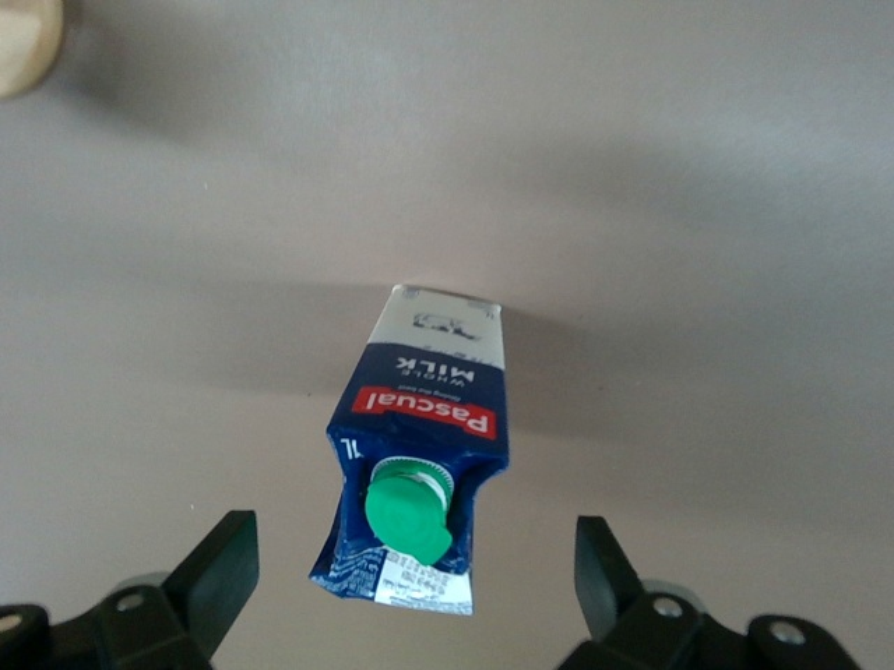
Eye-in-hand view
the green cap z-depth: 18.9cm
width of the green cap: 2.9cm
